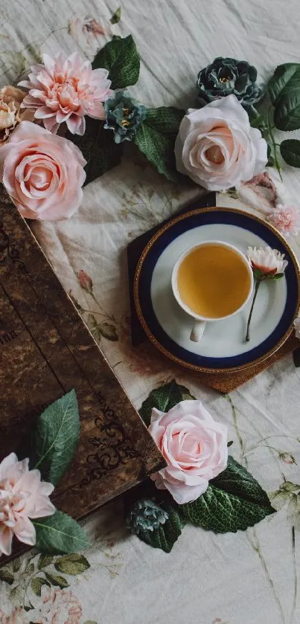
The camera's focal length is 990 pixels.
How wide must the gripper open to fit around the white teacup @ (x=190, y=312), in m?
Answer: Looks like 0.074m.
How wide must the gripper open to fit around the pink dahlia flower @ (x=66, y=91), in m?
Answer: Looks like 0.091m.
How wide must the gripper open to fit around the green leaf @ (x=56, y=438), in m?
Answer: Looks like 0.039m.
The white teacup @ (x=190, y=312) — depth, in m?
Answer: Roughly 0.932m.
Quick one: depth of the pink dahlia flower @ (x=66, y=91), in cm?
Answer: I'd estimate 95.0cm.
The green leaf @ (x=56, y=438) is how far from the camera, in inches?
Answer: The depth is 33.5in.
